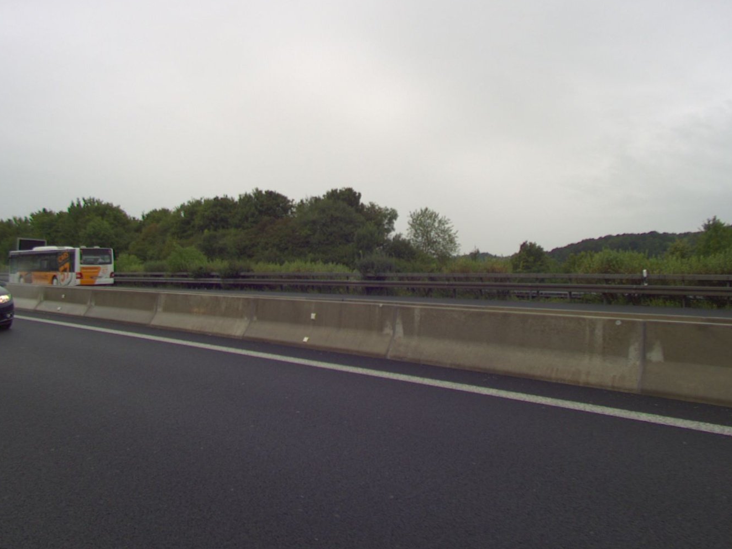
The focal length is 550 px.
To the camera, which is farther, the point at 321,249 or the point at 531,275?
the point at 321,249

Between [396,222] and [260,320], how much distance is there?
206 feet

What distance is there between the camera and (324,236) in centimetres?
6687

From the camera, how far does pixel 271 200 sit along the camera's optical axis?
7715cm

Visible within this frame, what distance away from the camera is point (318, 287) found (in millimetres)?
31060

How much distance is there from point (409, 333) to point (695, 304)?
16324 millimetres

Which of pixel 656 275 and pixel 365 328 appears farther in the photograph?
pixel 656 275

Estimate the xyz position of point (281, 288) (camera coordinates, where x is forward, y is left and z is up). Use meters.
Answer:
(33.53, 5.21, -0.80)

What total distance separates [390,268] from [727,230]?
28.5 metres

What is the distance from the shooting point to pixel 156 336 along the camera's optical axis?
11541 mm

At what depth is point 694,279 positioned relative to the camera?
64.7 feet

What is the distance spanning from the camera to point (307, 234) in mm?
66391

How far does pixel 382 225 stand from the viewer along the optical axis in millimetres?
71584

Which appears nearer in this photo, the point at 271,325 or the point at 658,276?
the point at 271,325

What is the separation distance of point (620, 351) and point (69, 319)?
14314 millimetres

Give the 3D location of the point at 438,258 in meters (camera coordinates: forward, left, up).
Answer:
(75.82, -9.79, 2.19)

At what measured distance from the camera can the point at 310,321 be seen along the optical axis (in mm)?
9748

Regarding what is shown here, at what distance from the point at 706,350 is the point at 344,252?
59230mm

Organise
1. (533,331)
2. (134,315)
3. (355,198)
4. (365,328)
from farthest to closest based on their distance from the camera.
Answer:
(355,198) → (134,315) → (365,328) → (533,331)

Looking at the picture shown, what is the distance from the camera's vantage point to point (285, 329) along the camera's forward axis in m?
10.1

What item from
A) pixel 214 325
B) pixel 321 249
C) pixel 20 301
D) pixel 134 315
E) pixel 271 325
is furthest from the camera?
pixel 321 249

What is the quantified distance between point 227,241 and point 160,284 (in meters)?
34.6

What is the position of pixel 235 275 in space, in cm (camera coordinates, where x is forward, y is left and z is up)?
(3561, 852, -5)
